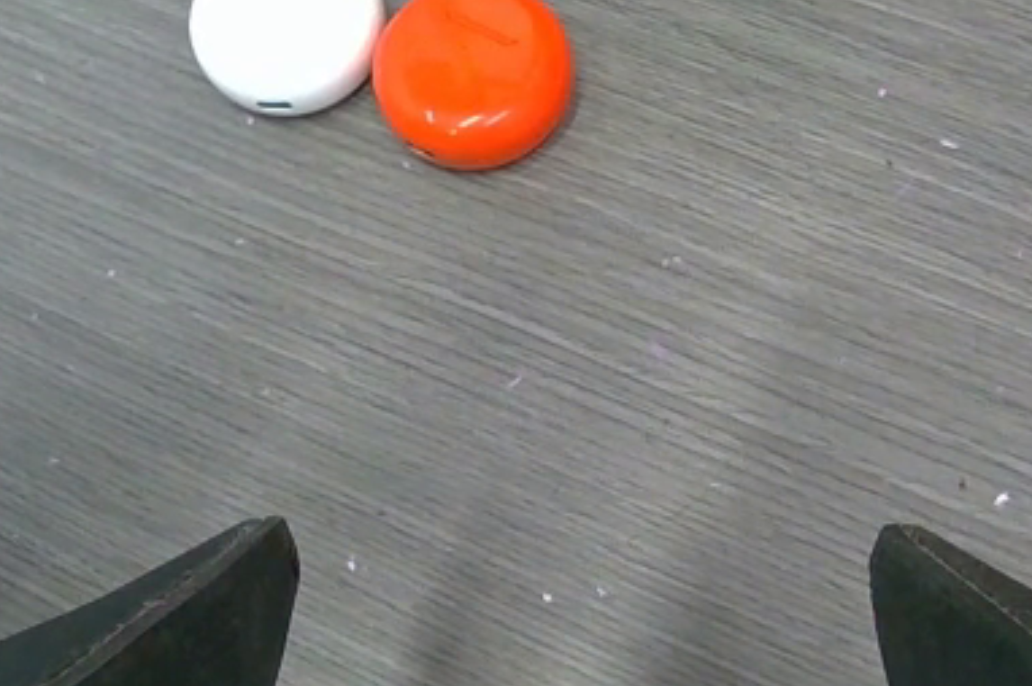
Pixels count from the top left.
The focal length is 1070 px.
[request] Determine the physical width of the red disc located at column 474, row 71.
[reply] 4.9 centimeters
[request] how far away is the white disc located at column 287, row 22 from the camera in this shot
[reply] 26.6 centimeters
